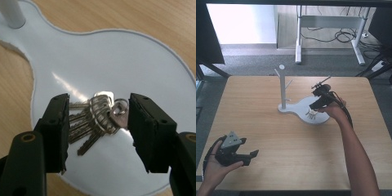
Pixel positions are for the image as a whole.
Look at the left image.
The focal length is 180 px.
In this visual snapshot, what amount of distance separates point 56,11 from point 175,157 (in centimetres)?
20.5

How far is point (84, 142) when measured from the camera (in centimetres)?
16.7

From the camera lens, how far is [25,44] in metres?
0.185

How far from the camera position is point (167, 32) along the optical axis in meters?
0.214

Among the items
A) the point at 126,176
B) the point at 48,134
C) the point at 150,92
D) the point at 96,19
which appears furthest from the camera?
the point at 96,19

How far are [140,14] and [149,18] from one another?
12 millimetres

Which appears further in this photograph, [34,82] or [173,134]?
[34,82]

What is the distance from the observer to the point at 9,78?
18.7cm

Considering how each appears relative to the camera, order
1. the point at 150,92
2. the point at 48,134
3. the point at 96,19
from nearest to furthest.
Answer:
1. the point at 48,134
2. the point at 150,92
3. the point at 96,19

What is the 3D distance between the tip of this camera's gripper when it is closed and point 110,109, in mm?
63

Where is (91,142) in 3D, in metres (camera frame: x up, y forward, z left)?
(-0.042, 0.168, 0.006)

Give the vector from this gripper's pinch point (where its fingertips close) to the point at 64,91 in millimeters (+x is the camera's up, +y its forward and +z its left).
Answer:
(13, 65, 34)

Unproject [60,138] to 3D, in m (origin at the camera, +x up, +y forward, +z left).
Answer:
(-0.017, 0.073, 0.016)

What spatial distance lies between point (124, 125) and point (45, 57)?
107 mm

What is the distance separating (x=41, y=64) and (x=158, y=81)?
0.404 feet

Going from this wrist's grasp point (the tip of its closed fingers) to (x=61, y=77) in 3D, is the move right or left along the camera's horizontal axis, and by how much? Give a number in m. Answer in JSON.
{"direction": "left", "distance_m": 0.037}

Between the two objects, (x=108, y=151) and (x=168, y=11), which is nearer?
(x=108, y=151)

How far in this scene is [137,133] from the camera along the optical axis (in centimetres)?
9.2

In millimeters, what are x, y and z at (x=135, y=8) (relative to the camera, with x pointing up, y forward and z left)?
(109, 219, -45)

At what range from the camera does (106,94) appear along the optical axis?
18.1cm

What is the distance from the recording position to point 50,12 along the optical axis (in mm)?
210

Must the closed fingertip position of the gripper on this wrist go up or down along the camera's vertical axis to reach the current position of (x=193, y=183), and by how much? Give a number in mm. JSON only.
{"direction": "down", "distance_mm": 20}

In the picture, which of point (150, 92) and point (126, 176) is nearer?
point (126, 176)

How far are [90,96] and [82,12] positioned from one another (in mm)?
107

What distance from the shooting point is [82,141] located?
0.167 m

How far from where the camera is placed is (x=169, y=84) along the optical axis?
7.42 inches

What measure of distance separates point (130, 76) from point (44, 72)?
0.089 m
